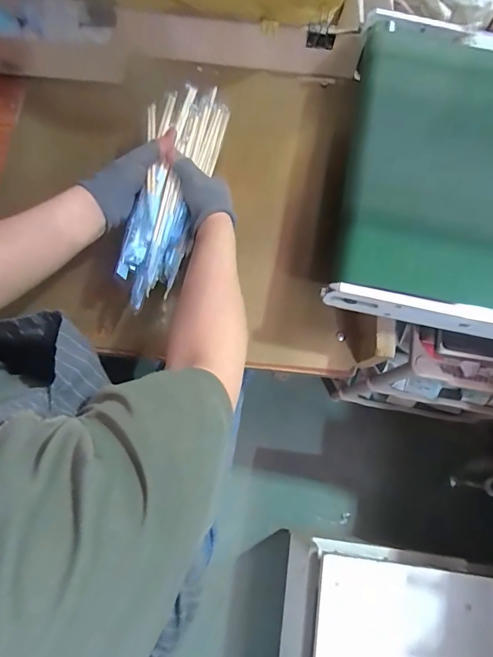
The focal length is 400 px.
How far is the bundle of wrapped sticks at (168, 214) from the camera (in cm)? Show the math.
Endpoints: (185, 85), (139, 310)
True size ~ 29.5 cm
Size in the image = sqrt((185 - 139)**2 + (310 - 85)**2) = 230 px
Depth = focal length * true size / size in the image = 400 * 29.5 / 230 = 51.3 cm
